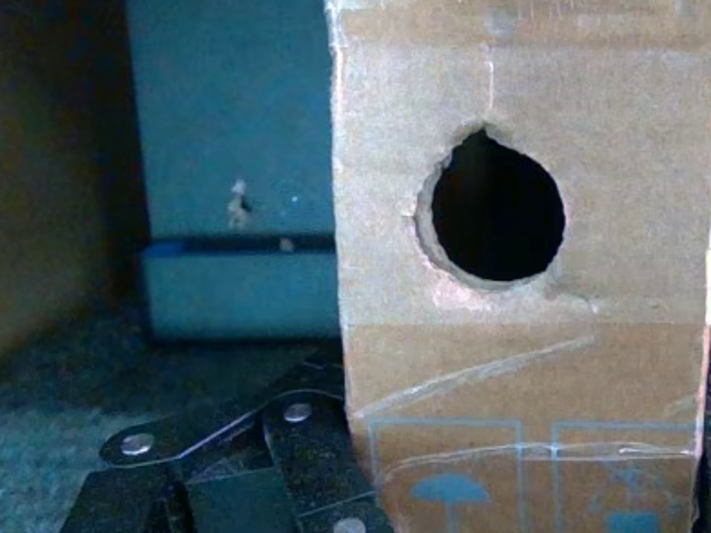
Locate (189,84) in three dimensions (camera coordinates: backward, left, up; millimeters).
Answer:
(-324, 61, 70)

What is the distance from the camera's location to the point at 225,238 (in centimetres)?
33.5

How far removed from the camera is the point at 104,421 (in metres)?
0.298

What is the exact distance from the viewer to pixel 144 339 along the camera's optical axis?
0.345m

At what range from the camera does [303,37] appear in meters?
0.313

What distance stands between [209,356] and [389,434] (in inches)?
9.22

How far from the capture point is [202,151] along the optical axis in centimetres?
32.9

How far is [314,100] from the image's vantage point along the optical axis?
31.8cm

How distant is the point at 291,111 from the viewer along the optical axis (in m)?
0.320

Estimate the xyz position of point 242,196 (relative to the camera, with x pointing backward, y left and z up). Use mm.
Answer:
(-330, 43, 28)

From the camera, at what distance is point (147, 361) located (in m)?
0.330

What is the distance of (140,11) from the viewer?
1.052 ft

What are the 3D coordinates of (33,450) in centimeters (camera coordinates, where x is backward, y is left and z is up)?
(-30.8, 11.1, -6.6)
